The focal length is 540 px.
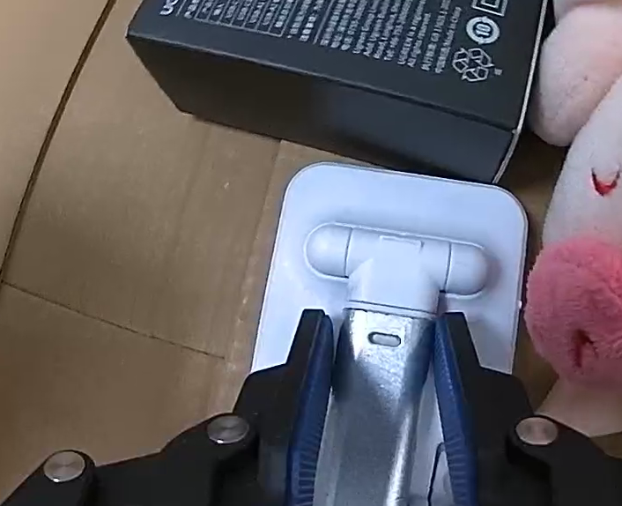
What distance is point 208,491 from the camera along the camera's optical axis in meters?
0.073

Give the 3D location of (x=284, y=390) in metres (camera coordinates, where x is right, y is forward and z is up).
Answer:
(-0.005, 0.097, -0.025)

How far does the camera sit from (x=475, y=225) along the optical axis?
5.29 inches

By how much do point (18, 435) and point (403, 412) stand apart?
0.457ft

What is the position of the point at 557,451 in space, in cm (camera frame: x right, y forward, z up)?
(3.7, 7.5, -3.2)

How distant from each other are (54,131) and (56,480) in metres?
0.145

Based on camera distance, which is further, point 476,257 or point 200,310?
point 200,310

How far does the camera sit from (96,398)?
0.164m

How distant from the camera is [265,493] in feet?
0.252

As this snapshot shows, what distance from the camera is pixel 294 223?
0.141 m

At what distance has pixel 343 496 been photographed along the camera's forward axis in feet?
0.356

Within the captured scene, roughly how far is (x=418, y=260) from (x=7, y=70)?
182 millimetres

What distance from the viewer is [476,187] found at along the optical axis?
13.8 centimetres

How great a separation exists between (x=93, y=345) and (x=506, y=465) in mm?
134

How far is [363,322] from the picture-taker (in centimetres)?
11.8

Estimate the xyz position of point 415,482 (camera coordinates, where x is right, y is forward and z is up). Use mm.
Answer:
(21, 112, -51)

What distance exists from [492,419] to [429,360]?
0.099 feet

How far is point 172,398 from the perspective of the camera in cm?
16.0
